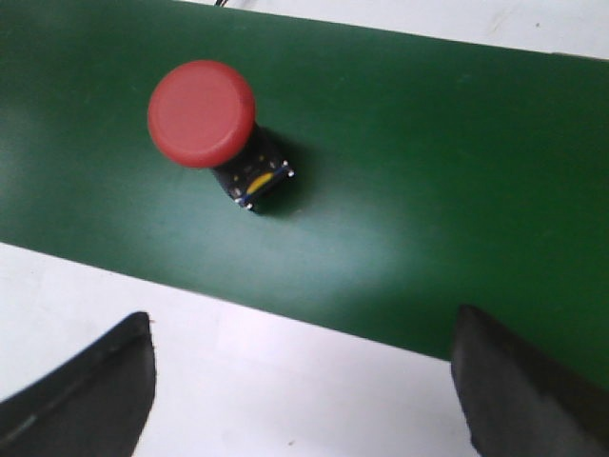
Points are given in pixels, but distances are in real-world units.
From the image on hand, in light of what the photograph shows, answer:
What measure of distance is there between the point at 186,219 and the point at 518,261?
0.16 meters

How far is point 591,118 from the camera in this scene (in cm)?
21.5

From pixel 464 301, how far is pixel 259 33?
16.7 centimetres

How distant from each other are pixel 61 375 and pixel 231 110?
0.327 ft

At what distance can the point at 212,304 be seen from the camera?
11.72 inches

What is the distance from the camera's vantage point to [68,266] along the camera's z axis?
31.6cm

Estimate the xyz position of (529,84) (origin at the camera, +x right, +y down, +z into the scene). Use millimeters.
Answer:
(107, -62, 222)

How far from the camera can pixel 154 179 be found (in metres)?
0.24

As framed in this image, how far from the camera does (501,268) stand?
8.25 inches

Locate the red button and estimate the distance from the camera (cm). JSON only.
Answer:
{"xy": [202, 114], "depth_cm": 15.9}

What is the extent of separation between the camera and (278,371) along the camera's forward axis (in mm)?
285

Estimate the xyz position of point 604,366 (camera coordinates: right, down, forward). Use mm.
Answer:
(127, 62, 197)

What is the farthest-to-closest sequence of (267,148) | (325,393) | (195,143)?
(325,393), (267,148), (195,143)

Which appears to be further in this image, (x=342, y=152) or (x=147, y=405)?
(x=342, y=152)

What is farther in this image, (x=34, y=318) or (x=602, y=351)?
(x=34, y=318)

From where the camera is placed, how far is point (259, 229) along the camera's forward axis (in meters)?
0.23

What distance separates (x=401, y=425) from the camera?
10.62 inches

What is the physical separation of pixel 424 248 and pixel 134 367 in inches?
5.87
